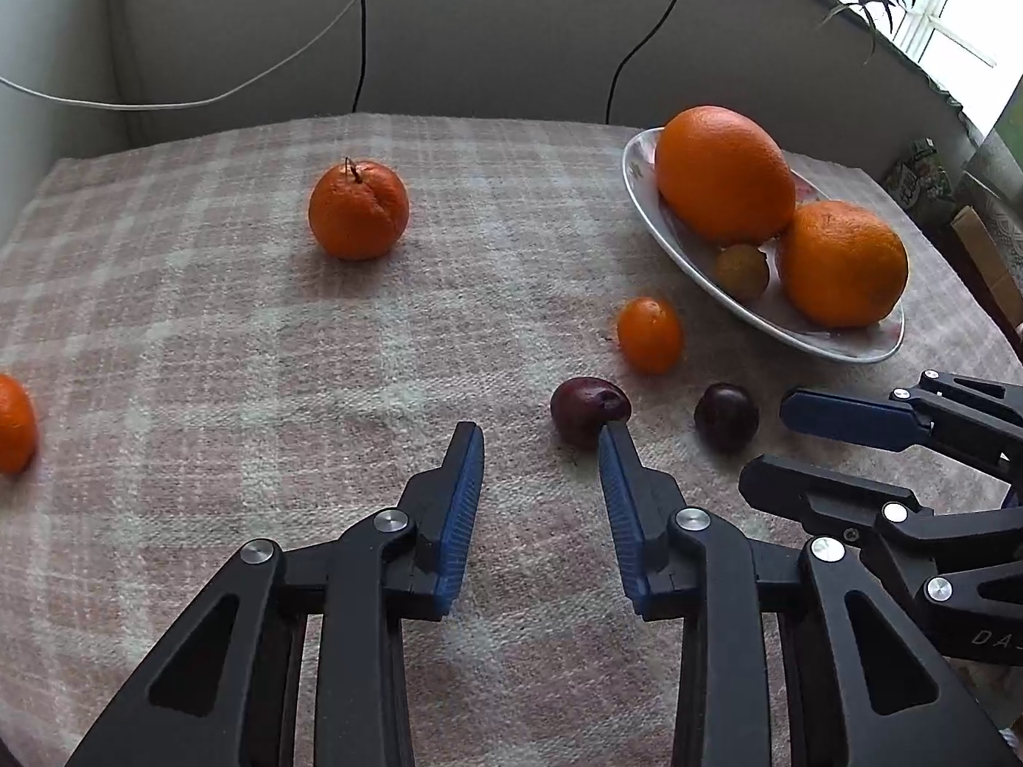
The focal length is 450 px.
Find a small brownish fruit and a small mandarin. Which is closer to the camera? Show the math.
Small brownish fruit: pixel (741, 272), depth ≈ 18.5 cm
Small mandarin: pixel (648, 334), depth ≈ 15.8 cm
Compare the depths: 15.8 < 18.5
Answer: small mandarin
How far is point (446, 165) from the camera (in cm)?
23.1
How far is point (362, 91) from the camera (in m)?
0.337
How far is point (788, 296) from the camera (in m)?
0.200
